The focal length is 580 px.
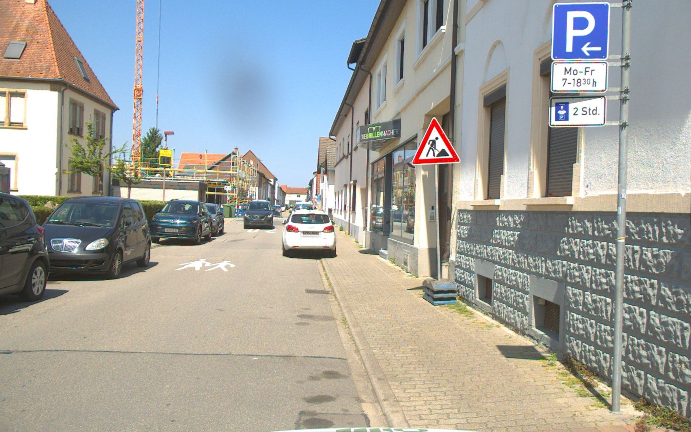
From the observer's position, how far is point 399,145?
16.9m

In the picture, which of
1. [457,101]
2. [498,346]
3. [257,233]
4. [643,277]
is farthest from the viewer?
[257,233]

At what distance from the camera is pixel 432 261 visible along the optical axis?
13301mm

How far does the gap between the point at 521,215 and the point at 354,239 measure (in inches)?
855

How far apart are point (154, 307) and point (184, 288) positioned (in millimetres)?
2236

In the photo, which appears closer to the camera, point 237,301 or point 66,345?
point 66,345

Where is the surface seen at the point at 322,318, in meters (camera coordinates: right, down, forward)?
(-0.42, 1.48, 8.56)

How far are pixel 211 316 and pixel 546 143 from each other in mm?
4986

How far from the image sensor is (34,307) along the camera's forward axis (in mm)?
8491

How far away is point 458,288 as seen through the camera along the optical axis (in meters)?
9.42

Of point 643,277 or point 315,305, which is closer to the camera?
point 643,277

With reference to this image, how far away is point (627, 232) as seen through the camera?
442 cm

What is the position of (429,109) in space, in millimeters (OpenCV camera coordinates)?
(1728, -2161, 12850)

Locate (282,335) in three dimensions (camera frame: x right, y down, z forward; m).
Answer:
(-0.86, 1.46, 7.24)

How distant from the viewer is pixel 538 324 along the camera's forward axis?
672 cm

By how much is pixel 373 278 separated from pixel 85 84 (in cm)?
3203

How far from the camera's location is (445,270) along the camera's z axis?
10395 millimetres

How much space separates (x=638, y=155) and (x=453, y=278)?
5760 millimetres

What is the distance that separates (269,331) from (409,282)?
5.48m

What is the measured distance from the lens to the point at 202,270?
14370 millimetres

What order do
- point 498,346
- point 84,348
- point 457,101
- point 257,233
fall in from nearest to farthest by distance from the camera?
point 84,348
point 498,346
point 457,101
point 257,233

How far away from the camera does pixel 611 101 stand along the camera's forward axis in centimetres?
446

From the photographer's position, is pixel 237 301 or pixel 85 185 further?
pixel 85 185
